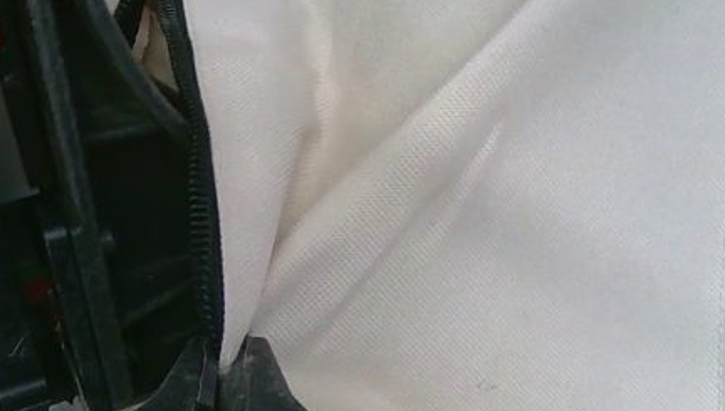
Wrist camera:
How much deeper does the point at (717, 223) sit in the image than the point at (24, 371)?
7.9 centimetres
Give the depth of the point at (626, 74) relative to the camera.
20.7 centimetres
How far off is the point at (24, 371) from the point at (526, 287)?
13.9 centimetres
Check whether the distance from the camera to the point at (433, 86) is below 35 centimetres. Return a boolean.
true
Between the point at (667, 195) and the point at (31, 291), which is further from where the shot was taken?
the point at (667, 195)
What is the true 3D distance from the point at (626, 74) to the point at (31, 291)?
16.0 centimetres
How much distance lies between the point at (433, 86) and the point at (717, 223), point to point?
8.5 centimetres
